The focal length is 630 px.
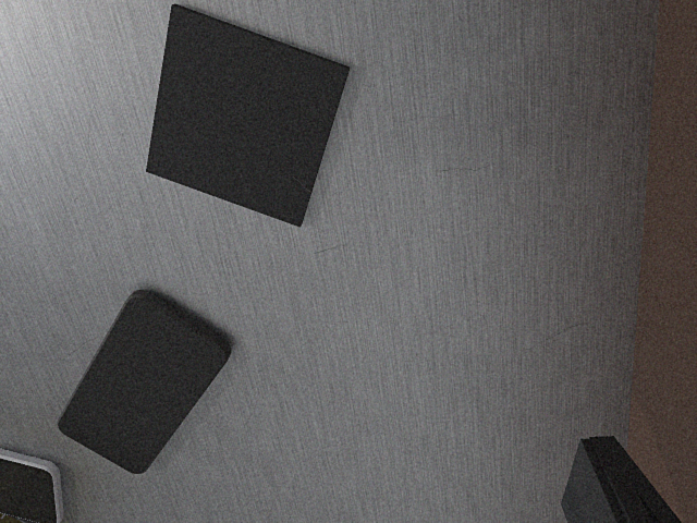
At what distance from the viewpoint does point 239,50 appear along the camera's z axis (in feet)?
0.994

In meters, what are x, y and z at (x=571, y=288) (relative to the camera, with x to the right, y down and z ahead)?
(0.120, 0.014, 0.339)

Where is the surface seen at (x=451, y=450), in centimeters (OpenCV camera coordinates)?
(6.6, 12.2, 40.7)

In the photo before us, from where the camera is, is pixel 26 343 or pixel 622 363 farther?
pixel 26 343

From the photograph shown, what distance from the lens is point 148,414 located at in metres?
0.426

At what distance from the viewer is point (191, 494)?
1.541 ft

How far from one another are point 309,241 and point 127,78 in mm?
126

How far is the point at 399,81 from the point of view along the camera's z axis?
0.302 m

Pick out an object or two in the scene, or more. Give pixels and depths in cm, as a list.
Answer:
- phone [143,381]: 41.2 cm
- tile [242,114]: 31.8 cm

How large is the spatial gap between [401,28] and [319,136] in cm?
6.5

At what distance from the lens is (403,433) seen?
0.407 metres

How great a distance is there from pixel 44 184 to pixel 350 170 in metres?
0.179

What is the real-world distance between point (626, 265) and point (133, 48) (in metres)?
0.275

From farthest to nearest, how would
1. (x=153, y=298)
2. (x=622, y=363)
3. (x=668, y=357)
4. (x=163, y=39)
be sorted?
(x=153, y=298) → (x=622, y=363) → (x=163, y=39) → (x=668, y=357)

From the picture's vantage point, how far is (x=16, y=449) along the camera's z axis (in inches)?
18.84

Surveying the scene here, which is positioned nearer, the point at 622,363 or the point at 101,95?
the point at 101,95

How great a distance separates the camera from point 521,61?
0.947ft

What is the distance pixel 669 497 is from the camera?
0.969ft
